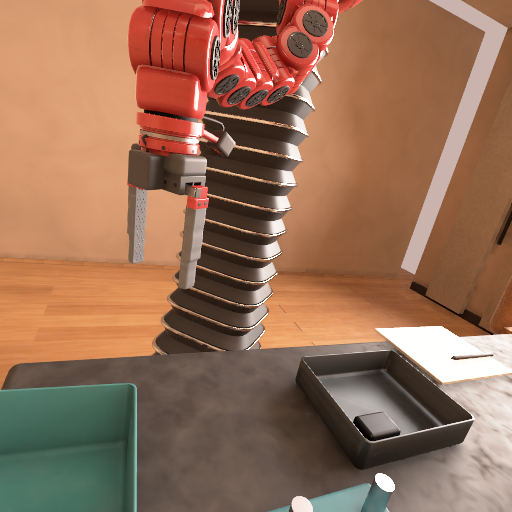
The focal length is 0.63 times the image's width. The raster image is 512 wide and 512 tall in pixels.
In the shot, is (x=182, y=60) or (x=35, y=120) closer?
(x=182, y=60)

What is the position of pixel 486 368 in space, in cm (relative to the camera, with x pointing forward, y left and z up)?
(75.2, -52.7, -25.7)

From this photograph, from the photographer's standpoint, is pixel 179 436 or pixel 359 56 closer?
pixel 179 436

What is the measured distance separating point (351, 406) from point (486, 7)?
3730 millimetres

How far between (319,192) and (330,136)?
0.53 m

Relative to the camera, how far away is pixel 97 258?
2.71 metres

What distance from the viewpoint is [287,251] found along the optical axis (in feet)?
11.12

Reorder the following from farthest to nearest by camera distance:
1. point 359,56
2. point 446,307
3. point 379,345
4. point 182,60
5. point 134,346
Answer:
1. point 446,307
2. point 359,56
3. point 134,346
4. point 379,345
5. point 182,60

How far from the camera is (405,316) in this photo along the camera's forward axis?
9.769ft

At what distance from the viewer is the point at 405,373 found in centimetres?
62.5

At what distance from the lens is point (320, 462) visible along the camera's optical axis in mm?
433

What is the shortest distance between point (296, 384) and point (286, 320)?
1.89 metres

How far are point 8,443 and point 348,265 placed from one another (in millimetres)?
3667

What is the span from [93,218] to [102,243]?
216 millimetres

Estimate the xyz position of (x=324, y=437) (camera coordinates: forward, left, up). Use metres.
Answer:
(0.475, -0.099, -0.262)

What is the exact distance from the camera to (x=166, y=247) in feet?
9.51

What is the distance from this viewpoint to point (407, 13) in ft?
9.70

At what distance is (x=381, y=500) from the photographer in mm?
333

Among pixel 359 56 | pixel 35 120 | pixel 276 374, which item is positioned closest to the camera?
pixel 276 374

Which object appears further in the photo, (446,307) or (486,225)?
(446,307)

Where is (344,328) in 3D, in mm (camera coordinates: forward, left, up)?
(2504, -674, -552)

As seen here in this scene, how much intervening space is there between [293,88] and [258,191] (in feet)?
1.09

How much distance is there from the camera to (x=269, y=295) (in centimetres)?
112.1
